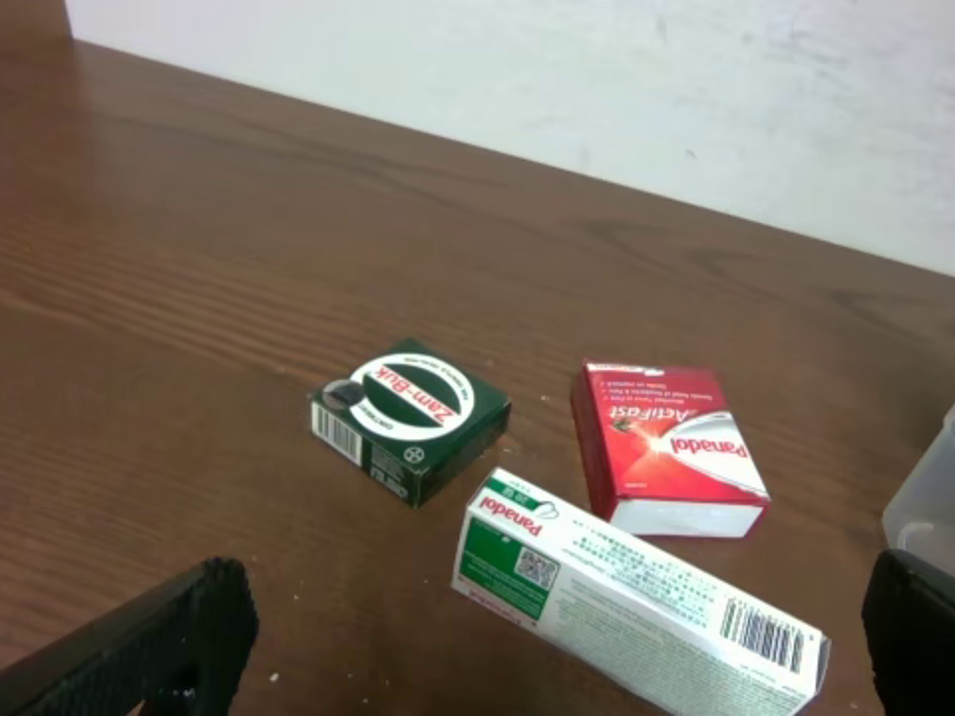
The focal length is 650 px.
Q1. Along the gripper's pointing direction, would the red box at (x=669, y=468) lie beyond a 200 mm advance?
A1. No.

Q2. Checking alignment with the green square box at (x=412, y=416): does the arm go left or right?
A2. Left.

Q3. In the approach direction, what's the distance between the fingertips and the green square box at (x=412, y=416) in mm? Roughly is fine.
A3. ~169 mm.

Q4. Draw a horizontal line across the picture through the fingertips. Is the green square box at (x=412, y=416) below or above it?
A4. Above.

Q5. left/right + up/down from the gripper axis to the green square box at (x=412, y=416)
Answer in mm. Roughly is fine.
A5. Left: 57 mm; down: 73 mm.

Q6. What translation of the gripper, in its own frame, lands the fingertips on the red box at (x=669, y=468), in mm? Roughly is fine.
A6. Right: 54 mm; down: 94 mm; forward: 161 mm.

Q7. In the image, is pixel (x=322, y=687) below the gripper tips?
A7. Yes.

